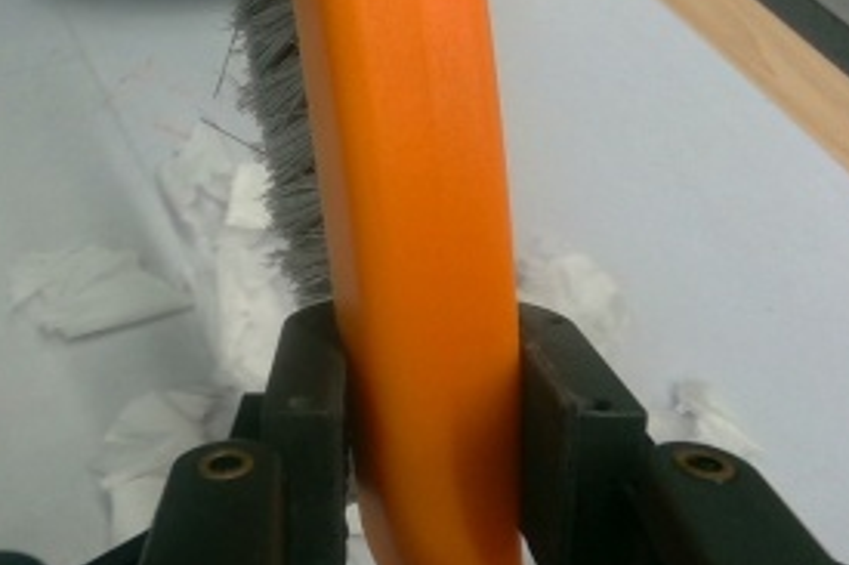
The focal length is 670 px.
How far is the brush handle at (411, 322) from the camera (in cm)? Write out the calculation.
Physical size ~ 2.3 cm
Opposite edges: (343, 332), (518, 307)
Size in the image = sqrt((518 - 343)**2 + (332 - 307)**2) = 177 px
Distance = focal length * physical size / size in the image = 670 * 2.3 / 177 = 8.7 cm
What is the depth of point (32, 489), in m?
0.200
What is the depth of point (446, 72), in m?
0.080
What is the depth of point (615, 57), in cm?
34.1
